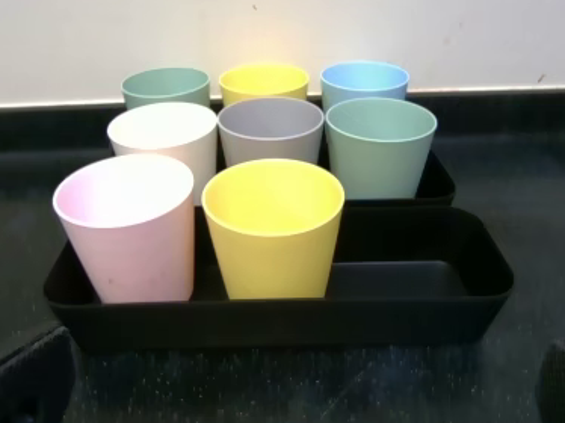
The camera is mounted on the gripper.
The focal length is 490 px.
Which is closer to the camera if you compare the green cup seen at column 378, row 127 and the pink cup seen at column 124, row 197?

pink cup

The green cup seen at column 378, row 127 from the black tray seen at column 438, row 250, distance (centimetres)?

9.9

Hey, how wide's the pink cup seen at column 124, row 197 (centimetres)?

6.6

